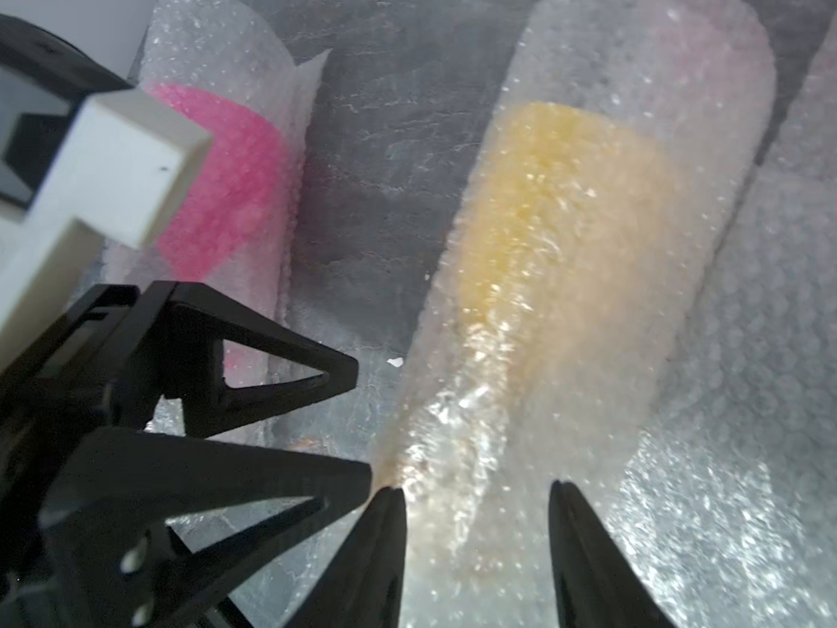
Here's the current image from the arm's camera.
gripper approach offset of the bubble wrap tube at <834, 494> (inches): 1.6
the bubble wrap tube at <834, 494> lateral side relative to the gripper: right
